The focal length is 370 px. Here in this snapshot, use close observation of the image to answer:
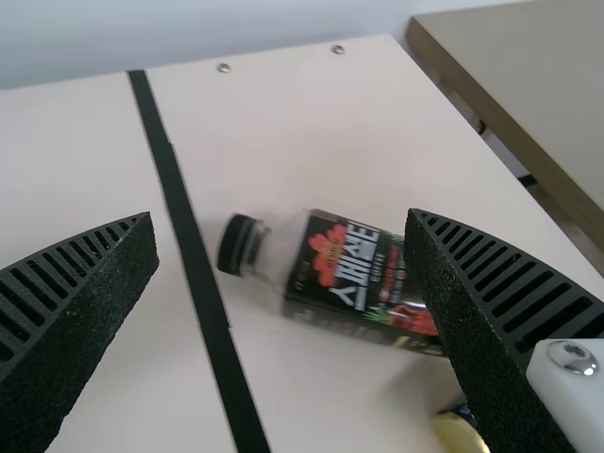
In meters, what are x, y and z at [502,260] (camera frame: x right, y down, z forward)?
(0.046, 0.008, 0.085)

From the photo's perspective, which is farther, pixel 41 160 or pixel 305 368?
pixel 41 160

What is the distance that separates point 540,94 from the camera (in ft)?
1.467

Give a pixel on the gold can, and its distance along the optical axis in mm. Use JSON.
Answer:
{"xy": [458, 432], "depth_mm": 211}

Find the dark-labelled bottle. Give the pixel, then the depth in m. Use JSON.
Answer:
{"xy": [348, 277], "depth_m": 0.225}

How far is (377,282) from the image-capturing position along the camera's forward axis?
0.224 meters

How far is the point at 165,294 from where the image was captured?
0.260 meters

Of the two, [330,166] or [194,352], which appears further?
[330,166]

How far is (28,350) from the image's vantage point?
6.5 cm

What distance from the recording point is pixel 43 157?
313mm

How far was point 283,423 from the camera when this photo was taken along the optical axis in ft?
0.741

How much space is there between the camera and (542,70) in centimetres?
47.9

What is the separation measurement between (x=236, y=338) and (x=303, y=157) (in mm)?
176

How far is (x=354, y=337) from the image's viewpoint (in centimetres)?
25.4

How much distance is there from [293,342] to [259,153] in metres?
0.175

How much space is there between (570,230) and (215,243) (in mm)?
342

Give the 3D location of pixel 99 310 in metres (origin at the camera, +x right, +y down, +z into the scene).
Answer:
(-0.049, 0.020, 0.088)

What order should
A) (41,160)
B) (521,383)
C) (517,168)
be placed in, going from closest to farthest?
(521,383) < (41,160) < (517,168)

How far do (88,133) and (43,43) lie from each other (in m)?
0.140
